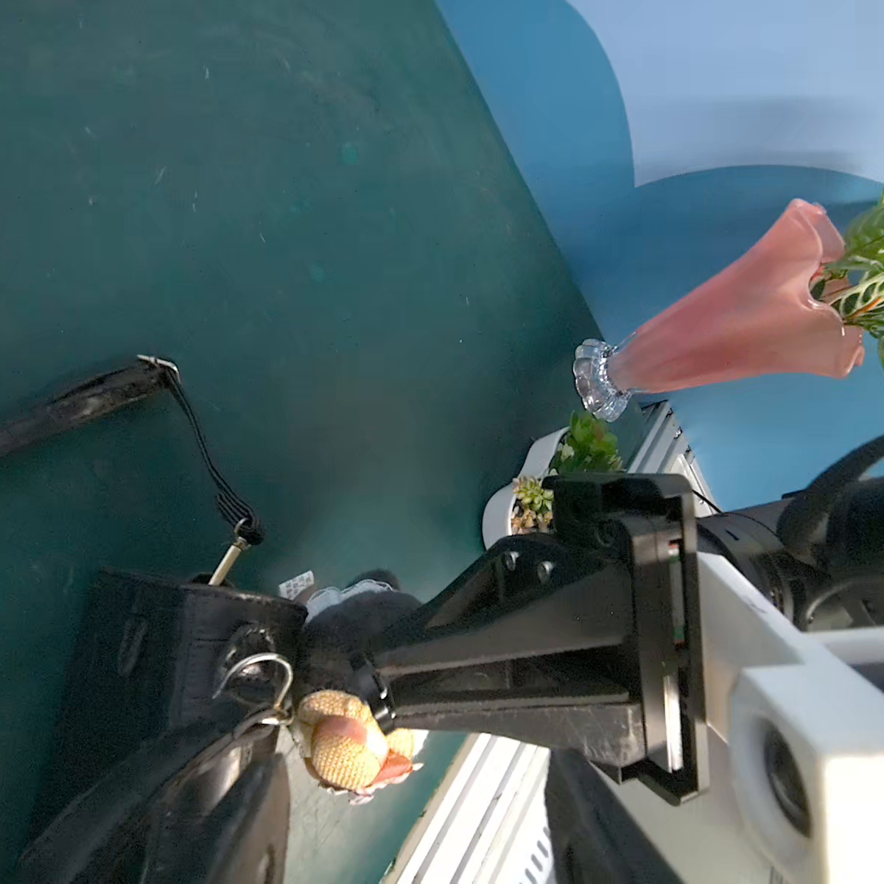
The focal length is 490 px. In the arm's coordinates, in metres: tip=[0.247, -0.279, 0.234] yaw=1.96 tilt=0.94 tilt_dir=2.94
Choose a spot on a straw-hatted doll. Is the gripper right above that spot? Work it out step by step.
Straw-hatted doll: pixel (348, 746)
Spot straight below the gripper: (262, 686)
Gap right in the picture ≈ 0.019 m
Gap up in the picture ≈ -0.015 m
Picture right, in the arm's axes = (cos(yaw), sin(yaw)) = (cos(1.96), sin(1.96)) = (-0.379, 0.925)
Picture up, in the arm's axes = (-sin(yaw), cos(yaw)) = (-0.925, -0.379)
Move = gap right × picture right + gap up × picture up = 0.019 × (-0.379, 0.925) + (-0.015) × (-0.925, -0.379) = (0.007, 0.023) m
New position = tip + move = (0.247, -0.279) + (0.007, 0.023) = (0.254, -0.256) m
Length of the move = √(0.007² + 0.023²) = 0.024 m
Lined up (within 0.02 m)? 0.024 ≥ 0.02, so no
